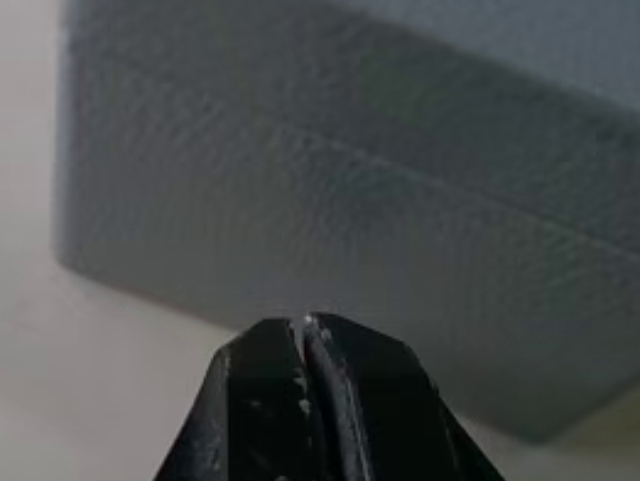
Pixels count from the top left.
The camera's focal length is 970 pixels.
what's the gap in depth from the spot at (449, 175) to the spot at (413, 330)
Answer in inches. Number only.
0.9
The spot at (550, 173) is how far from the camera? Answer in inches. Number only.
3.5
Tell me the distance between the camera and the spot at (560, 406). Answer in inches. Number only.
4.8
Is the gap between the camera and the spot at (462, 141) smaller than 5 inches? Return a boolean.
True
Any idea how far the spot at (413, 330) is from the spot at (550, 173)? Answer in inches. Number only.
1.3
